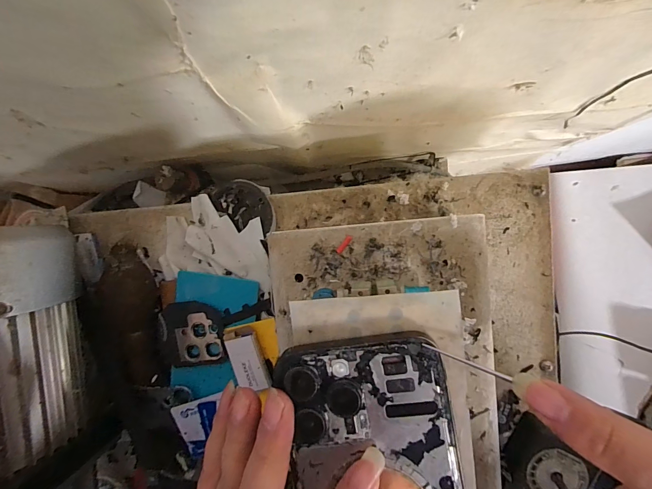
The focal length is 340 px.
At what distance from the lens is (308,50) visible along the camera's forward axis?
185mm

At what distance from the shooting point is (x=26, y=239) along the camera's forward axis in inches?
8.76

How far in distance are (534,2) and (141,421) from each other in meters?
0.407

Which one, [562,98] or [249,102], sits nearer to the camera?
[249,102]

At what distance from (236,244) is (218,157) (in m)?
0.130

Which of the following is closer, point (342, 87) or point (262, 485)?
point (262, 485)

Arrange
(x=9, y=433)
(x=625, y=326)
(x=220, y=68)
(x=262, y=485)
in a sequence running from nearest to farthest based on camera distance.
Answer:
(x=262, y=485)
(x=220, y=68)
(x=9, y=433)
(x=625, y=326)

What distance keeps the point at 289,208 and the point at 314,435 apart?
18.3 centimetres

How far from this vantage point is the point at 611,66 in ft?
0.734

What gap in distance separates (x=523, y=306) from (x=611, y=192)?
0.568 m

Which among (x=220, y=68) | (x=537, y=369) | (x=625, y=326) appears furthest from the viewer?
(x=625, y=326)

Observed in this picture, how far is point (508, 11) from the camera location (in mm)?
159

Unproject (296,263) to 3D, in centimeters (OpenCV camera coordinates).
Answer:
(-1.9, 1.2, 21.8)

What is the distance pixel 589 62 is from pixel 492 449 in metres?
0.250

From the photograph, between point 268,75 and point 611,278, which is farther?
point 611,278

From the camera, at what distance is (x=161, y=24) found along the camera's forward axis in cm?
15.0

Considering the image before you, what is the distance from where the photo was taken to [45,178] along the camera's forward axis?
400mm

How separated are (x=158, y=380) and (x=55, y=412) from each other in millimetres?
74

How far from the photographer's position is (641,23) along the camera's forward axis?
17.7cm

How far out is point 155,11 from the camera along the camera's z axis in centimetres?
14.1

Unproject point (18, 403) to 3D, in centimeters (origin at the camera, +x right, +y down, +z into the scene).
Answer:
(-20.2, 10.4, 22.4)

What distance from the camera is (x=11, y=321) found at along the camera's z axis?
219 millimetres

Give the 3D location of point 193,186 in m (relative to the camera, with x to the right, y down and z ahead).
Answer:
(-0.156, -0.069, 0.402)
